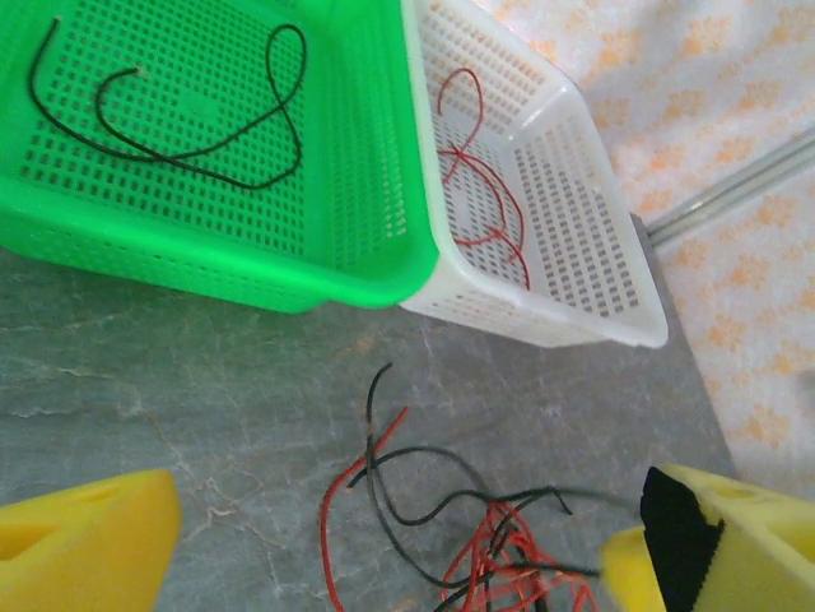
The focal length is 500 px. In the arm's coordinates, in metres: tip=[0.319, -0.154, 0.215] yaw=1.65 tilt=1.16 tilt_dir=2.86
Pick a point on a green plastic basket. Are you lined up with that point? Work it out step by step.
Green plastic basket: at (338, 232)
Going straight down, the gripper lands at: (139, 575)
Offset right in the picture ≈ 0.070 m
Offset up in the picture ≈ 0.226 m
Picture right, in the arm's axes = (cos(yaw), sin(yaw)) = (cos(1.65), sin(1.65)) = (-0.079, 0.997)
Picture up, in the arm's axes = (-sin(yaw), cos(yaw)) = (-0.997, -0.079)
Move = offset right × picture right + offset up × picture up = 0.070 × (-0.079, 0.997) + 0.226 × (-0.997, -0.079) = (-0.231, 0.052) m
New position = tip + move = (0.319, -0.154) + (-0.231, 0.052) = (0.088, -0.102) m
Distance to move = √((-0.231)² + 0.052²) = 0.237 m
Lined up (within 0.02 m)? 0.237 ≥ 0.02, so no
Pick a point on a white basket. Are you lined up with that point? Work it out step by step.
White basket: at (592, 292)
Going straight down, the gripper lands at: (139, 575)
Offset right in the picture ≈ 0.329 m
Offset up in the picture ≈ 0.258 m
Picture right, in the arm's axes = (cos(yaw), sin(yaw)) = (cos(1.65), sin(1.65)) = (-0.079, 0.997)
Picture up, in the arm's axes = (-sin(yaw), cos(yaw)) = (-0.997, -0.079)
Move = offset right × picture right + offset up × picture up = 0.329 × (-0.079, 0.997) + 0.258 × (-0.997, -0.079) = (-0.283, 0.308) m
New position = tip + move = (0.319, -0.154) + (-0.283, 0.308) = (0.036, 0.154) m
Distance to move = √((-0.283)² + 0.308²) = 0.418 m
Lined up (within 0.02 m)? 0.418 ≥ 0.02, so no
